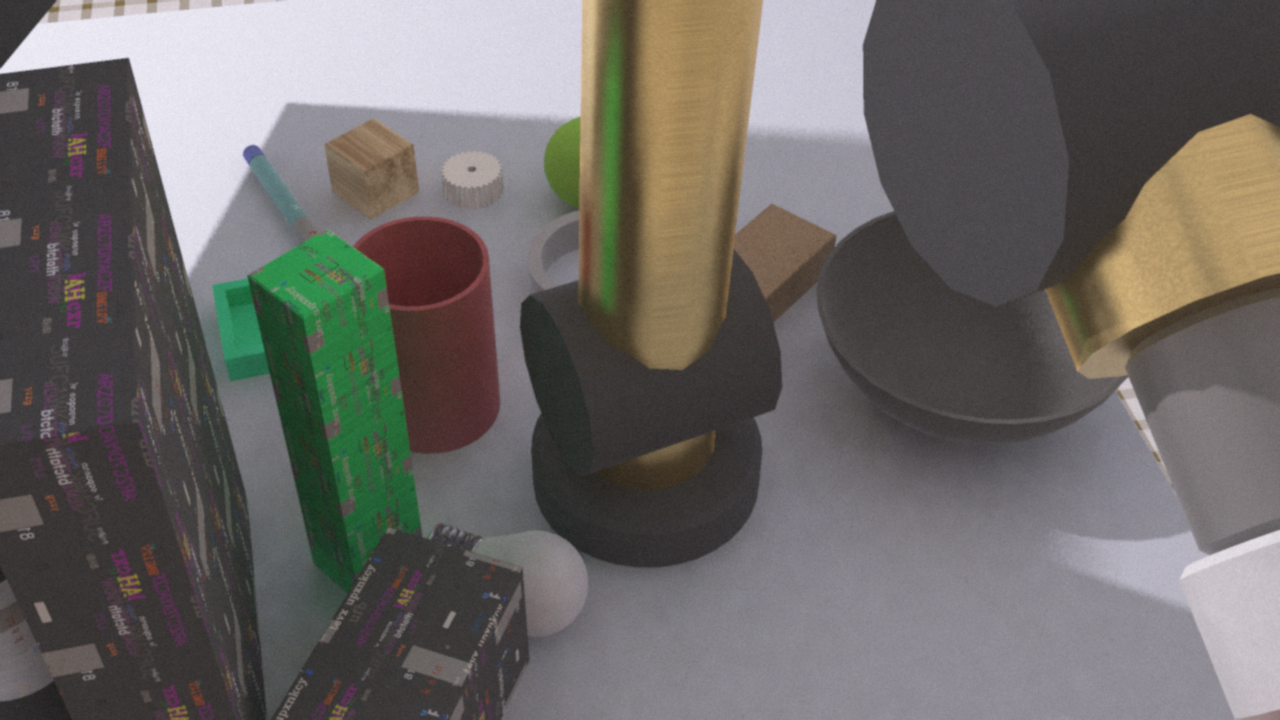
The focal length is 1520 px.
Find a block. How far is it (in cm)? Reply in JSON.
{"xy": [372, 168], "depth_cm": 95.4}
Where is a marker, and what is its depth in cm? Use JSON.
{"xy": [279, 193], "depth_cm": 97.7}
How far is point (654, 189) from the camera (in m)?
0.63
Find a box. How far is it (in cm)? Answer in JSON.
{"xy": [337, 399], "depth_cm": 66.6}
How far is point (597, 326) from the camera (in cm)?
70.4
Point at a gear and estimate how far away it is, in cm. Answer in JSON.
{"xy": [472, 180], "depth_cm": 97.9}
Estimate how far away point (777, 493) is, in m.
0.82
